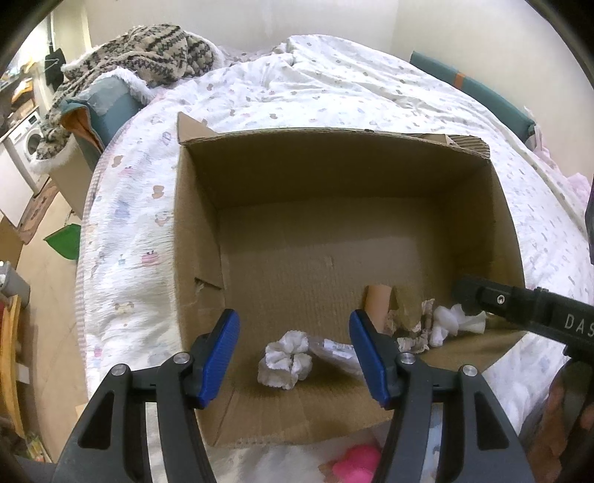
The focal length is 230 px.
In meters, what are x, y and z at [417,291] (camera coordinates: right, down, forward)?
(0.133, 0.042, 0.219)

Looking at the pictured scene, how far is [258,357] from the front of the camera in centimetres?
18.8

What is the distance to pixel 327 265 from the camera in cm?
21.8

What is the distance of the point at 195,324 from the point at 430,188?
0.865 feet

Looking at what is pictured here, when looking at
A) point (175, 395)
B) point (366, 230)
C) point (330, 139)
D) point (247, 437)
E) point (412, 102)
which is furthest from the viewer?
point (412, 102)

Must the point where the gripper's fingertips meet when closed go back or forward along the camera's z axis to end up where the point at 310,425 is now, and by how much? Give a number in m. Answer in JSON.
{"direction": "back", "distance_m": 0.024}

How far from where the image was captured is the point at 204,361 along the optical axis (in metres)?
0.074

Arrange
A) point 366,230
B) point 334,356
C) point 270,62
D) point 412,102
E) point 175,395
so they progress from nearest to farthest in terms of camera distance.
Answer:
1. point 175,395
2. point 334,356
3. point 366,230
4. point 412,102
5. point 270,62

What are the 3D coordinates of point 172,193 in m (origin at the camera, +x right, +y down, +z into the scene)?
(-0.176, -0.086, 0.289)

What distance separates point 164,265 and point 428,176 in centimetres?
29.9

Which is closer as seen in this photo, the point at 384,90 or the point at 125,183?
the point at 125,183

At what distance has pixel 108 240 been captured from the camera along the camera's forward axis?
21.5cm

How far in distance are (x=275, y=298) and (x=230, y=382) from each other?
89 millimetres

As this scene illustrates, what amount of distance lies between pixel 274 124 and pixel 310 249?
34.7 centimetres

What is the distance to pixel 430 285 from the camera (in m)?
0.223

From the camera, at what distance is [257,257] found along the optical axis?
213mm

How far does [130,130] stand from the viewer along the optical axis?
293mm

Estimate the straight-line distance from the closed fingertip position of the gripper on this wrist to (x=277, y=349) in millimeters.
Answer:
48

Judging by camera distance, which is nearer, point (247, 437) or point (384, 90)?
point (247, 437)

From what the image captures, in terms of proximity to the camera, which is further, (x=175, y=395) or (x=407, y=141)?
(x=407, y=141)

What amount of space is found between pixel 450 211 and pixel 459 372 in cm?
24.0

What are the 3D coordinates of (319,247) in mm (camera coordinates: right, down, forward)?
(24, -5, 221)

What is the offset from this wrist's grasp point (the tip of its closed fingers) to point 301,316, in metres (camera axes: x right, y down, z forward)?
(0.007, 0.023, 0.073)

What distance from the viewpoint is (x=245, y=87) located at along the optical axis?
58.6cm

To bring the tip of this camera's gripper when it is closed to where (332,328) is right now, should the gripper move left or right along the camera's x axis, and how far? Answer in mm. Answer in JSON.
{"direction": "right", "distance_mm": 36}

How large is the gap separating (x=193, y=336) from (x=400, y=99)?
0.878m

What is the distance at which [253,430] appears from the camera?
0.102 meters
